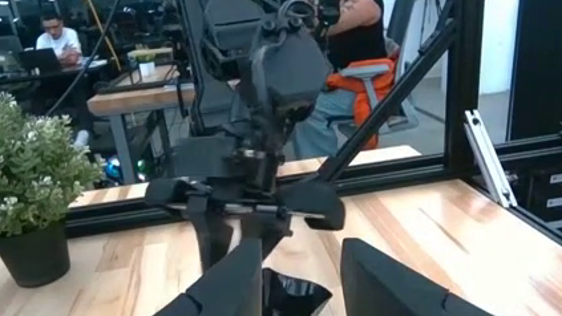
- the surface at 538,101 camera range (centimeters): 271.5
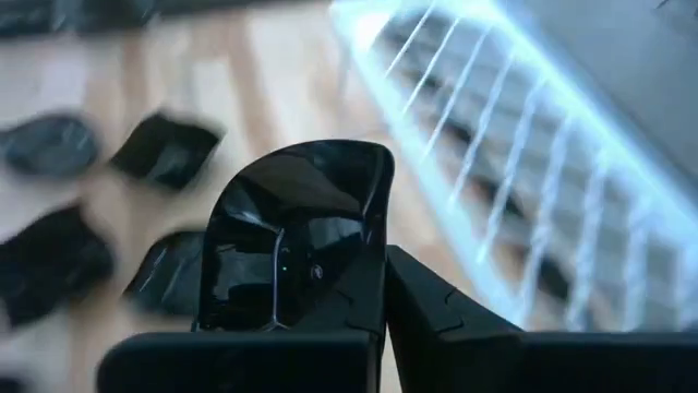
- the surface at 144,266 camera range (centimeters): 29.1
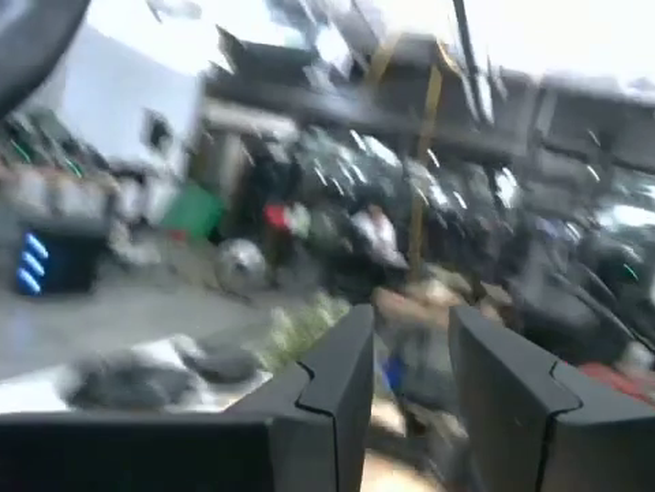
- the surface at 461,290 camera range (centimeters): 229.8
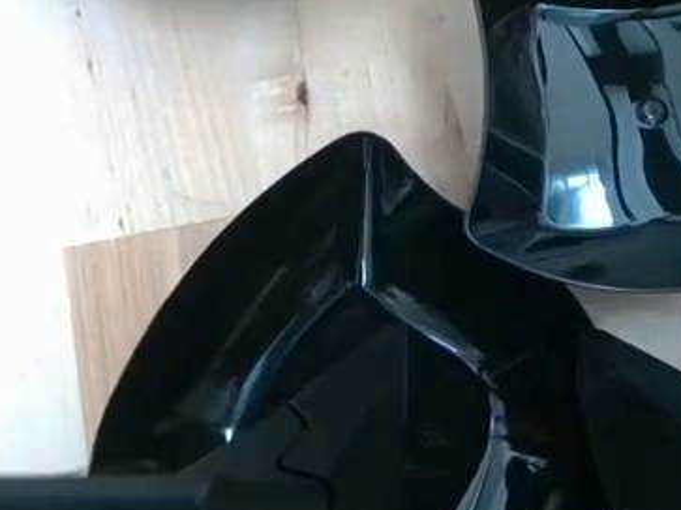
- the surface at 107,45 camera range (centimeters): 15.4
